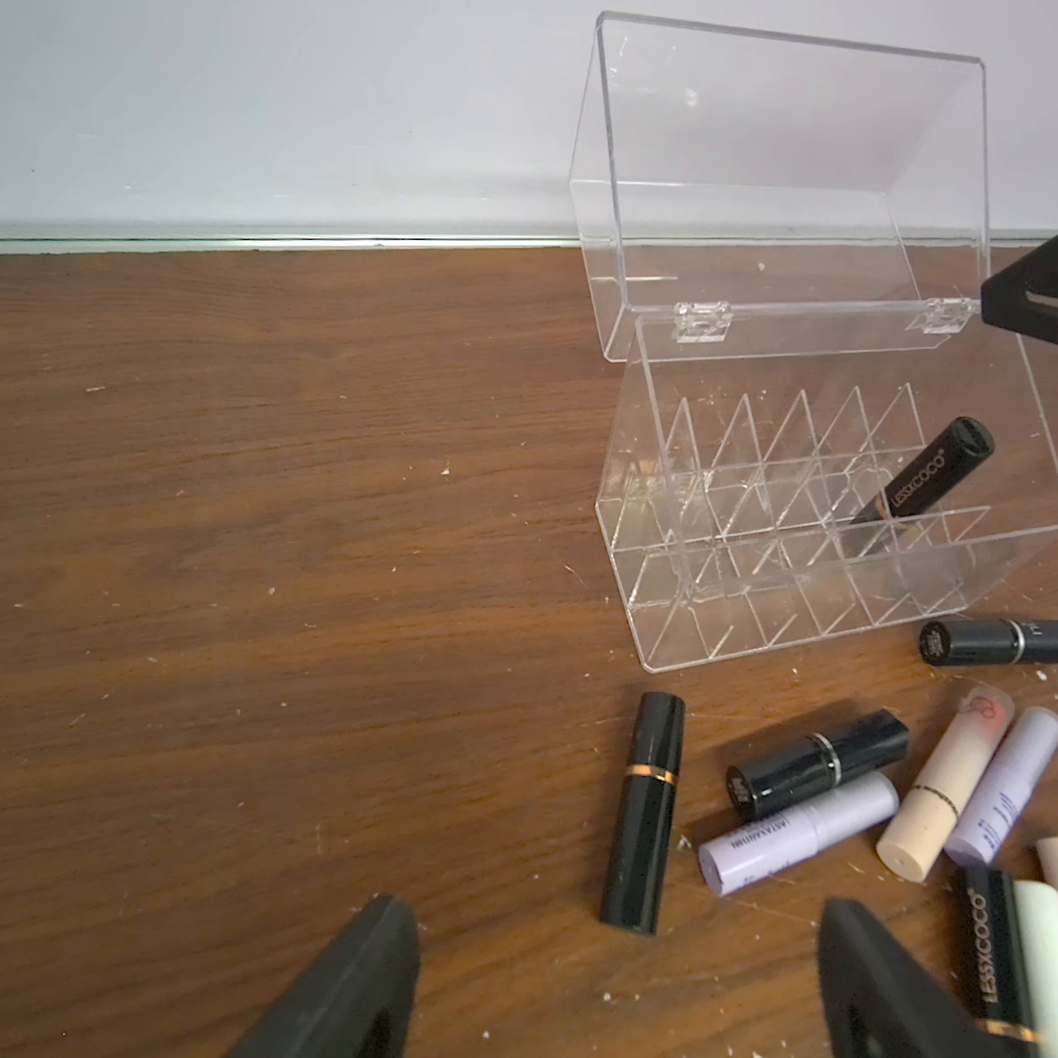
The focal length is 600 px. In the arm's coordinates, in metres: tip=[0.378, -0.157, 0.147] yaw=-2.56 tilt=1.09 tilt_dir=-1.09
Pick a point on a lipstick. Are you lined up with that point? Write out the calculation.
Lipstick: pixel (652, 762)
Going straight down, the gripper lands at: (538, 966)
Offset right in the picture ~ 0.036 m
Offset up in the picture ~ 0.059 m
Picture right, in the arm's axes = (cos(yaw), sin(yaw)) = (cos(-2.56), sin(-2.56)) = (-0.836, -0.549)
Picture up, in the arm's axes = (-sin(yaw), cos(yaw)) = (0.549, -0.836)
Move = offset right * picture right + offset up * picture up = 0.036 * (-0.836, -0.549) + 0.059 * (0.549, -0.836) = (0.002, -0.069) m
New position = tip + move = (0.378, -0.157) + (0.002, -0.069) = (0.380, -0.226) m
Length of the move = sqrt(0.002**2 + (-0.069)**2) = 0.069 m
Lined up (within 0.02 m)? 0.069 >= 0.02, so no
